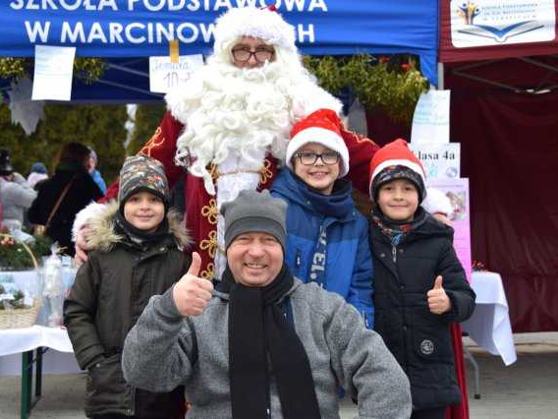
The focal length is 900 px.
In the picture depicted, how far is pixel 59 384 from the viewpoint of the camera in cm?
679

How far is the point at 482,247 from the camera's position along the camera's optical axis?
25.9ft

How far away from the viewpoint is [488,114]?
7.81m

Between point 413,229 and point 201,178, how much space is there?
0.86 m

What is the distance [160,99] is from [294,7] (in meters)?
3.75

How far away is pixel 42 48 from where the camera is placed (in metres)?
5.33

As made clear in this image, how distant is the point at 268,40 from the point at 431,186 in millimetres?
1943

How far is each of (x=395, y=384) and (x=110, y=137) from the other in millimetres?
19980

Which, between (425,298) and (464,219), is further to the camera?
(464,219)

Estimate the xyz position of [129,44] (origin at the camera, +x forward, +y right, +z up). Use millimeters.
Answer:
(5428, -905, 994)

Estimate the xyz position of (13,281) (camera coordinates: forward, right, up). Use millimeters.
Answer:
(5134, -1521, -413)

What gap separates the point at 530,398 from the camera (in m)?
6.25

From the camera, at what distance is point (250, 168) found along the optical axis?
341 centimetres

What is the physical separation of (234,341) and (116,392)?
3.05 feet

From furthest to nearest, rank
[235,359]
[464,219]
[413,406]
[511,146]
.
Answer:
[511,146] → [464,219] → [413,406] → [235,359]

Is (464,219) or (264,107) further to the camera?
(464,219)

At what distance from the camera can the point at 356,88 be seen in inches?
218

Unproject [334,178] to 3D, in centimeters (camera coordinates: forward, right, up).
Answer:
(312, 19, 11)

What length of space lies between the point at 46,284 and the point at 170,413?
7.40 feet

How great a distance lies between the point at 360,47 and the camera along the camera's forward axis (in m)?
5.49

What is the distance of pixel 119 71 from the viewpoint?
27.2 feet

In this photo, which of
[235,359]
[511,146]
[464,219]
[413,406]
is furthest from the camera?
[511,146]

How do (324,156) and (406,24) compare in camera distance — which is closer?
(324,156)
